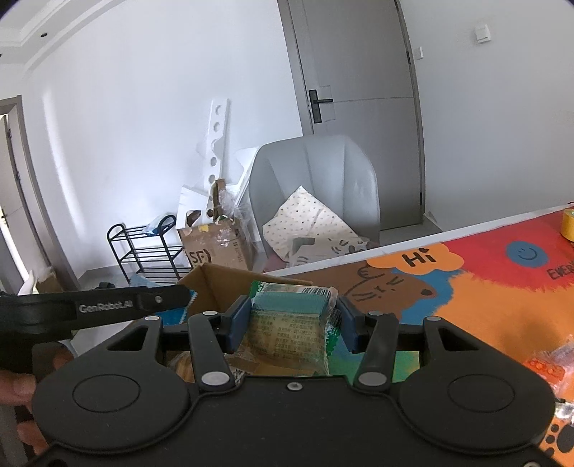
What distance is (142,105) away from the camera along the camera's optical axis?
154.0 cm

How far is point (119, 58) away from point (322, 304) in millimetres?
2278

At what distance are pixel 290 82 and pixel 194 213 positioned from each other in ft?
3.53

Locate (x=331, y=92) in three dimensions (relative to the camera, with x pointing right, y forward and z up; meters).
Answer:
(0.238, 1.584, 0.955)

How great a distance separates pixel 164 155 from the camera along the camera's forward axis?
67.14 inches

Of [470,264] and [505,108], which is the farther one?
[505,108]

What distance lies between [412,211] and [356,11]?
1573 millimetres

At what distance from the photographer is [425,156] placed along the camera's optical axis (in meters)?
1.74

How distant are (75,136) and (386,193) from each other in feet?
8.50

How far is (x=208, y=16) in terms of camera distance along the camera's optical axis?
1302 millimetres

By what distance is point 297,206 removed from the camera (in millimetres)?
960

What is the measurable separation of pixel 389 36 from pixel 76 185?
2.76m

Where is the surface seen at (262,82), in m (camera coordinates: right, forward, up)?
(-0.211, 1.540, 1.009)

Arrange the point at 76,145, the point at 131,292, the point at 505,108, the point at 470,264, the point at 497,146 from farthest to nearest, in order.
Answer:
the point at 76,145
the point at 497,146
the point at 505,108
the point at 470,264
the point at 131,292

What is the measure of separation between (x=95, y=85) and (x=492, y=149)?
105.30 inches

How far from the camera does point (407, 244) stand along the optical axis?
0.47 metres

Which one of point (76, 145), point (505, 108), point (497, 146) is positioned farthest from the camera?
point (76, 145)

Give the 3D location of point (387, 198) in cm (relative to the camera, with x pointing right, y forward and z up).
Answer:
(69.0, 192.5, 28.6)

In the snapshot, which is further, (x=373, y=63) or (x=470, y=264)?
(x=373, y=63)

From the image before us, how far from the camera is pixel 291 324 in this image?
0.384 feet

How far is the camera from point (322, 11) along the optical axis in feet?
4.34

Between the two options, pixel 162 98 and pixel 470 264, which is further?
pixel 162 98

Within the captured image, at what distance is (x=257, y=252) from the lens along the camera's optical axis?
2013mm
